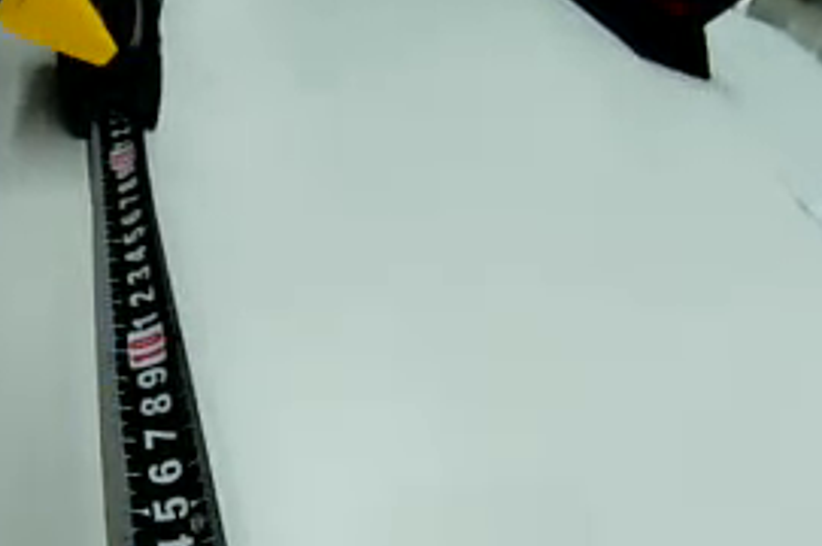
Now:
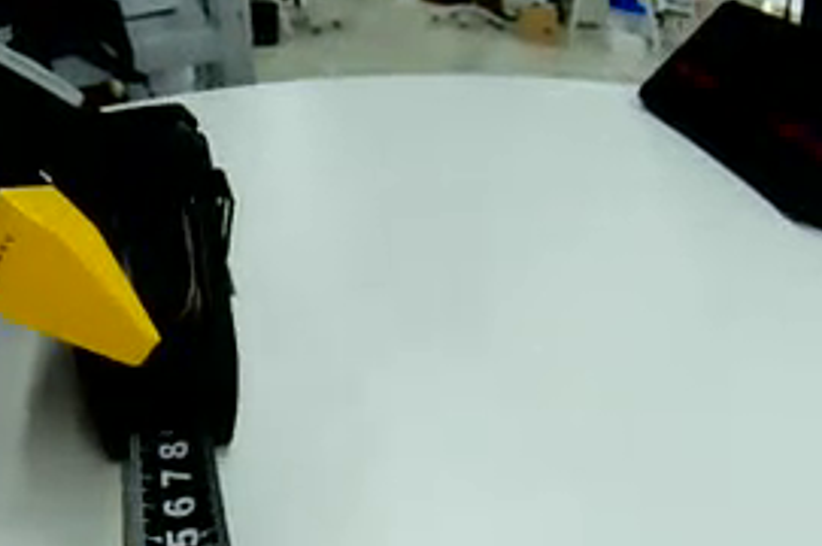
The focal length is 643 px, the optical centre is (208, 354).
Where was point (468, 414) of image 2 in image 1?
[326, 125]
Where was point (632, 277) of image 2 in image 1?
[474, 69]
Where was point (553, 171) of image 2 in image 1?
[429, 2]
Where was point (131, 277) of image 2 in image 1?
[102, 17]
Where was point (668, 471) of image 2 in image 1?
[475, 171]
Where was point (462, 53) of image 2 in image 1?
out of view
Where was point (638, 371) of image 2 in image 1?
[463, 118]
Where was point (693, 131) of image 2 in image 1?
out of view
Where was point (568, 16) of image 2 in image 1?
out of view
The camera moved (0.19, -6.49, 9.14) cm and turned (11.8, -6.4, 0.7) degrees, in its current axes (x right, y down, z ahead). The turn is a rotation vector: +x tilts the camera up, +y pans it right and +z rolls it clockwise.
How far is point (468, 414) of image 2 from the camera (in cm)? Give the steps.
Same point in image 1: (326, 125)
Lens distortion: too large to triangulate
Estimated depth ≈ 18.8 cm
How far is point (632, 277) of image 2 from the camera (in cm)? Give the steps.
Same point in image 1: (474, 69)
Lens distortion: too large to triangulate
Estimated depth ≈ 23.5 cm
